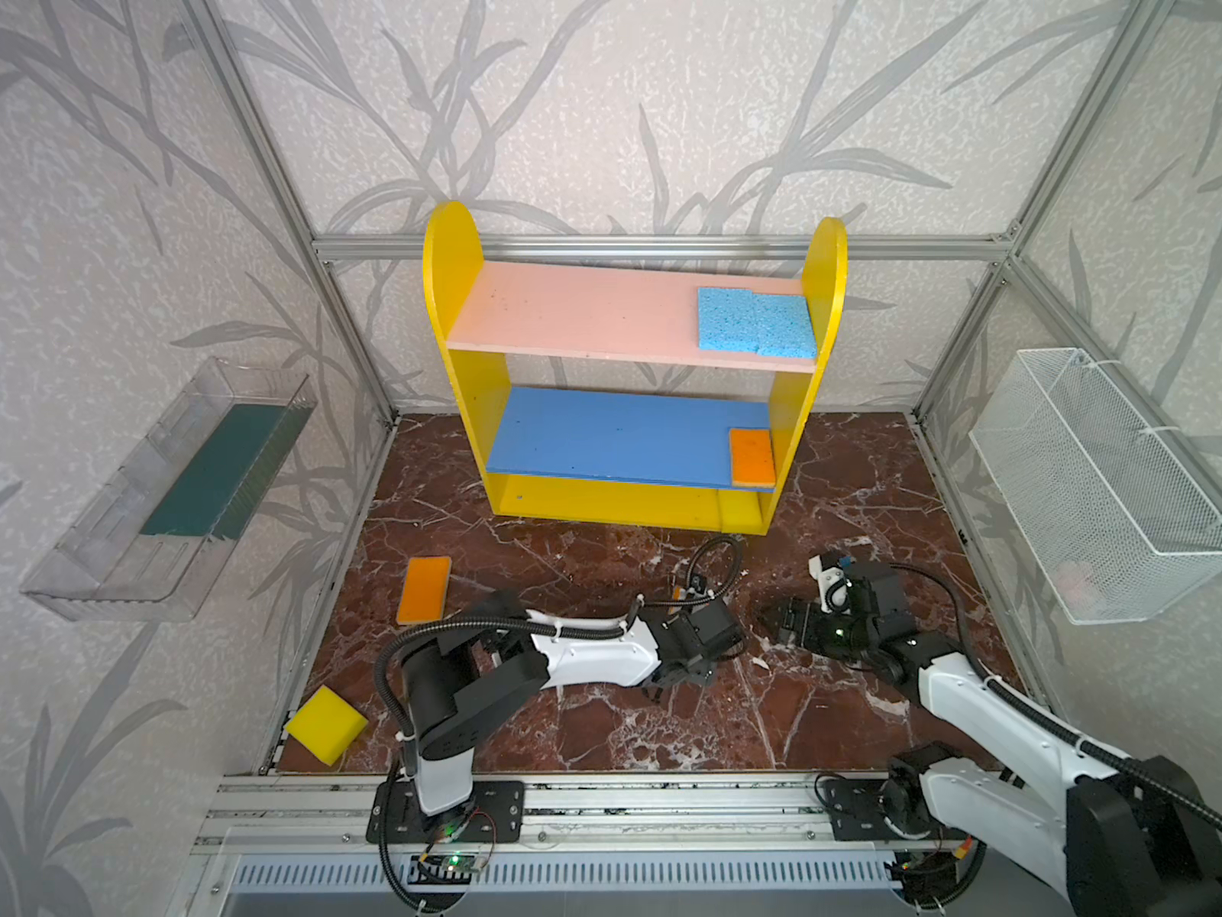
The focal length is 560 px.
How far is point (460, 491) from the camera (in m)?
1.105
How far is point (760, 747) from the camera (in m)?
0.810
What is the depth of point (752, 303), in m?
0.789
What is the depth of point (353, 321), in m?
1.075
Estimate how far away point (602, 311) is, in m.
0.793
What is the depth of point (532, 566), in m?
1.000
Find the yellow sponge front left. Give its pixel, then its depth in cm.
(326, 724), 80.8 cm
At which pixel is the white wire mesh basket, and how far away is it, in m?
(1121, 527), 0.636 m
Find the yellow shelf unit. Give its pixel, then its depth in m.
(675, 398), 1.236 m
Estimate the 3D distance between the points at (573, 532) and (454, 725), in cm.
60.1
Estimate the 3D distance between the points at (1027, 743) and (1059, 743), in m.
0.024
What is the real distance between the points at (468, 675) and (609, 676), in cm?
15.9
